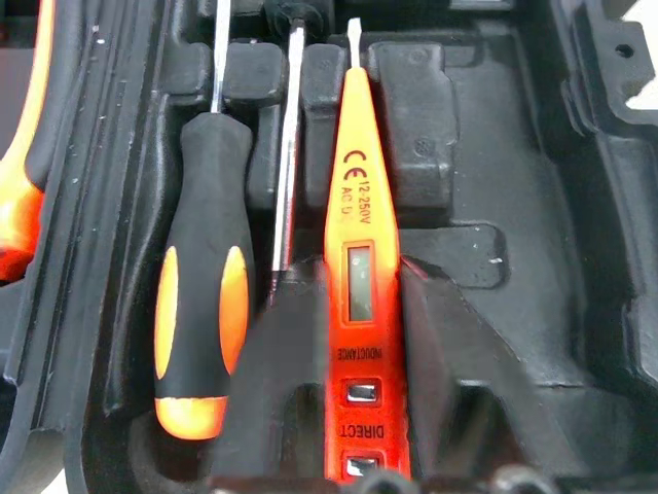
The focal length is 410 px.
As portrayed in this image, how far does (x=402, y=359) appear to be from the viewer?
8.3 cm

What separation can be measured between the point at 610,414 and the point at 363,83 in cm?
10.6

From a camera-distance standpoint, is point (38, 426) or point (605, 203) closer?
point (38, 426)

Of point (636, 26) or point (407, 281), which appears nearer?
point (407, 281)

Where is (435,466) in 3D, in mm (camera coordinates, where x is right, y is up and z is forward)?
(17, -36, 66)

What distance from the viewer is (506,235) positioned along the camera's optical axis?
0.383 feet

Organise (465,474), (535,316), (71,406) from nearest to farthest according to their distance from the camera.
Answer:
(465,474), (71,406), (535,316)

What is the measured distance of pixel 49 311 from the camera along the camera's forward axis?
0.088 meters

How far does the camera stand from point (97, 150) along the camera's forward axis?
10.0 centimetres

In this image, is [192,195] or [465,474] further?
[192,195]

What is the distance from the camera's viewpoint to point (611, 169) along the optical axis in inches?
4.09

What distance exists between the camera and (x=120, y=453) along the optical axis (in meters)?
0.087

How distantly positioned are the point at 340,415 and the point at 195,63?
0.098 m

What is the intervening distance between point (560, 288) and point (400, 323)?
57mm

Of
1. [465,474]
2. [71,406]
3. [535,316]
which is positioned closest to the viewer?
[465,474]

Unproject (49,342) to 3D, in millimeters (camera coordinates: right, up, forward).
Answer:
(-60, -20, 86)

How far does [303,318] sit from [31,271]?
66 millimetres

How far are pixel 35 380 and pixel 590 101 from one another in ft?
0.497

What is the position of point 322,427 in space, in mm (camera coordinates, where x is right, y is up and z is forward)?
(-1, -27, 62)

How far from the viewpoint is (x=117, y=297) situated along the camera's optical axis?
0.092m

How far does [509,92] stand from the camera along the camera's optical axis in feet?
0.429

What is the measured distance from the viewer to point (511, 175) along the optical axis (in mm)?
122

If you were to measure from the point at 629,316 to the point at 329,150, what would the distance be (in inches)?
3.26
